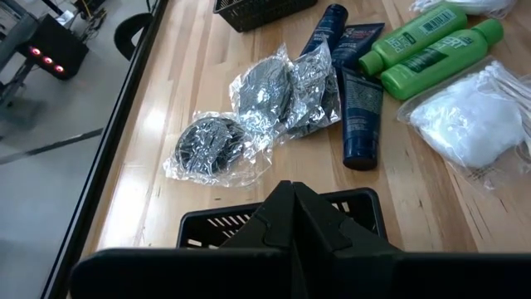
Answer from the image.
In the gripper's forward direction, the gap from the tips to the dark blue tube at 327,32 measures 24.0 cm.
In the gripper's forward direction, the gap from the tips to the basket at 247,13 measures 33.5 cm.
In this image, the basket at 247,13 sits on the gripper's left.
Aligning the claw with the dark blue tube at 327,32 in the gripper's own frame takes 5.8 cm to the right and 7.9 cm up.
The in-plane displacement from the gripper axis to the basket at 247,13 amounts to 4.0 cm to the left and 11.1 cm up.
